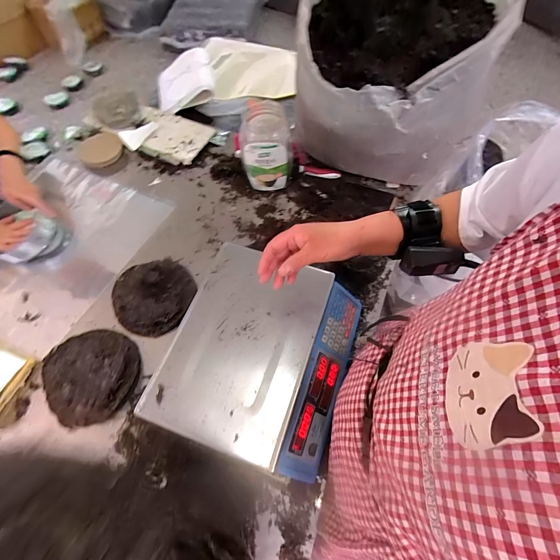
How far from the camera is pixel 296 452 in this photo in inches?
17.79

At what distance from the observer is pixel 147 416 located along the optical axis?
435 millimetres

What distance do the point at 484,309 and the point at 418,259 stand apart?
0.505 feet

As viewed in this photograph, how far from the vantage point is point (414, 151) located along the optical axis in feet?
2.492

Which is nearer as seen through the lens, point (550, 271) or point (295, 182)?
point (550, 271)

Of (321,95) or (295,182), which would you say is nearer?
(321,95)

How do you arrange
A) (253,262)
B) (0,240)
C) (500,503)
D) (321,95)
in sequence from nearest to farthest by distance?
(500,503) < (253,262) < (321,95) < (0,240)

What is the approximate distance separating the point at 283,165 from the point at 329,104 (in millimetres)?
199

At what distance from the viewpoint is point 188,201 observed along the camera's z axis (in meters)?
0.875

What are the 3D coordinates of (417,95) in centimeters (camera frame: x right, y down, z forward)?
(32.6, -43.8, 68.4)

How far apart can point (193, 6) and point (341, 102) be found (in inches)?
89.46

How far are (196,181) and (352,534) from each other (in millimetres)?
921

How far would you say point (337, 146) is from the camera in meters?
0.790

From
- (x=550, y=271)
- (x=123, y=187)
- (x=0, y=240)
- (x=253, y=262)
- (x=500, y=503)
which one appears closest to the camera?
(x=500, y=503)

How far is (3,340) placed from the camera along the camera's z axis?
687 mm

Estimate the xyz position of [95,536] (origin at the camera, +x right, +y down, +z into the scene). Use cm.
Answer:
(-12.4, 17.3, 19.5)

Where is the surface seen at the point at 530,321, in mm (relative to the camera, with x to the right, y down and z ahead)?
(153, 25, 176)

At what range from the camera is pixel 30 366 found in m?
0.649

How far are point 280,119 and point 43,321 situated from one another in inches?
31.87

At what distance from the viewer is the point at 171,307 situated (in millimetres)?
698

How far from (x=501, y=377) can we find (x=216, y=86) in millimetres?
1487

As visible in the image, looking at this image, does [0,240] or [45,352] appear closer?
[45,352]

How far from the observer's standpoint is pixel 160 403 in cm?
44.3
